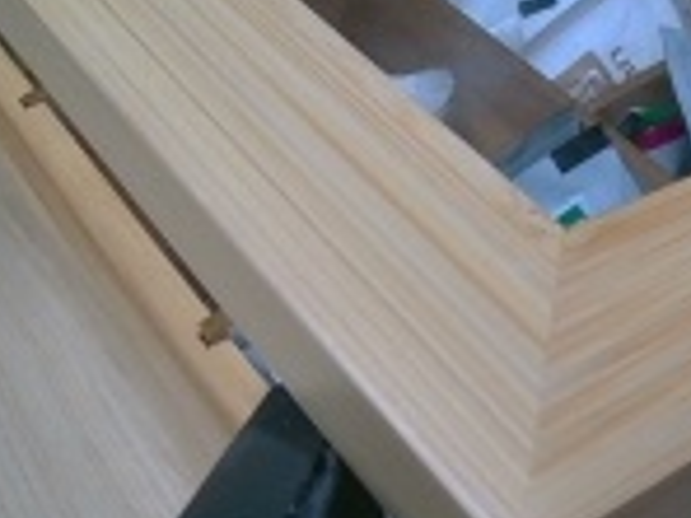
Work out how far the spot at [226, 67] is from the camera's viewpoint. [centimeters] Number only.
10.5

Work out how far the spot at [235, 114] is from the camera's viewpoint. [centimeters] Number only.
10.0

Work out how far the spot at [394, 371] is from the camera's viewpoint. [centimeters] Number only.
7.7

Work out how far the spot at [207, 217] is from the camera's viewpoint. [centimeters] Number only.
9.2

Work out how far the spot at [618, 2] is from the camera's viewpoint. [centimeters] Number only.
21.6

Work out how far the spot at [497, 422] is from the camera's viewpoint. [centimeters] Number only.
7.3

